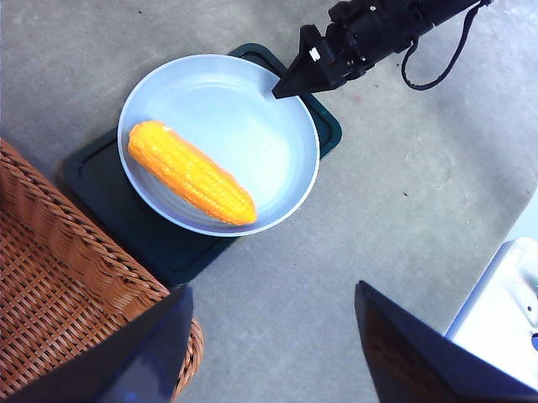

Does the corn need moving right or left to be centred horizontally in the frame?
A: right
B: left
A

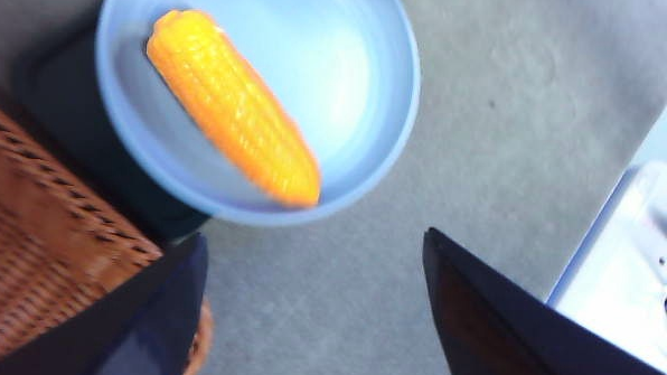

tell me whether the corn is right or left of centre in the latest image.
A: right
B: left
B

